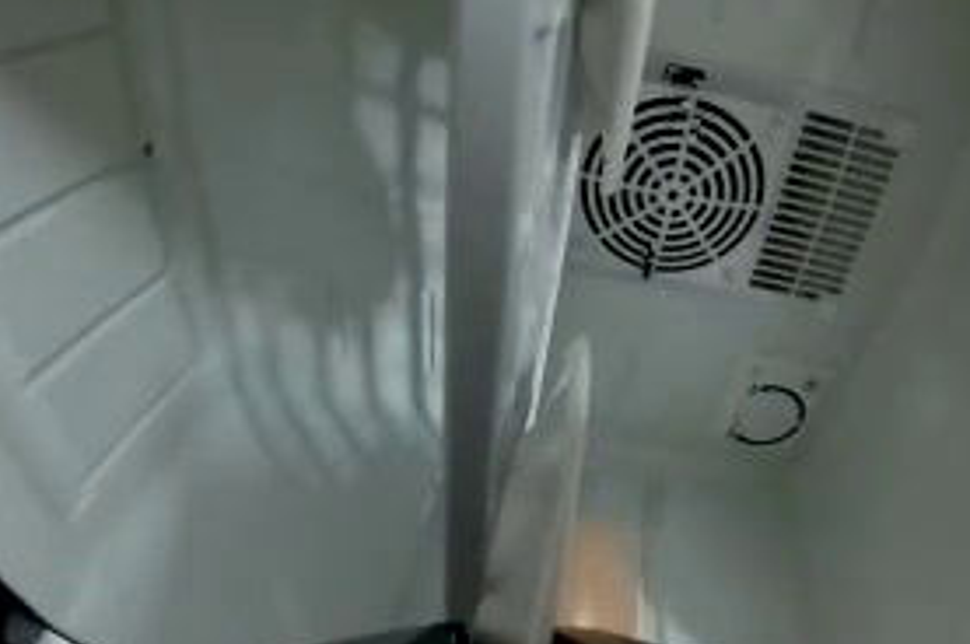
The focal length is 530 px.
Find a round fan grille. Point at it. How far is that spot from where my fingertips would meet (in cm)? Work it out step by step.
Where the fingertips would meet: at (541, 617), depth: about 11.0 cm
Round fan grille: at (691, 190), depth: about 22.0 cm
Ahead = object depth - fingertip depth = 22.0 - 11.0 = 11.0 cm
Right of the fingertips: about 7.4 cm
Down from the fingertips: about -13.5 cm
Straight-line distance = sqrt(ahead^2 + right^2 + down^2) = sqrt(11.0^2 + 7.4^2 + (-13.5)^2) = 18.9 cm
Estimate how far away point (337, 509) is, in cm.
28.9
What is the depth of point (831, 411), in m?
0.27
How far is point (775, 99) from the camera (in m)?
0.19
